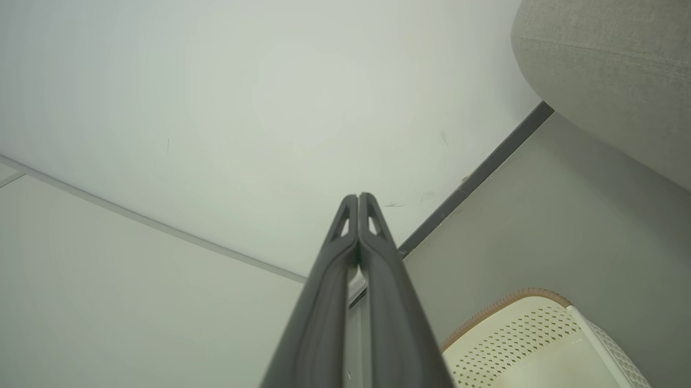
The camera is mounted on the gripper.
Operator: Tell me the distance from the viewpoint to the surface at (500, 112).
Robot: Around 0.710 m.
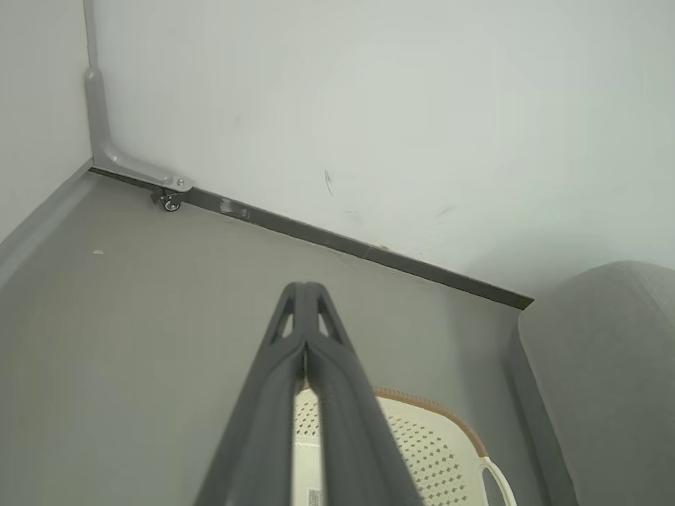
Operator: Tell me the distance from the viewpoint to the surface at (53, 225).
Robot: Around 0.655 m.
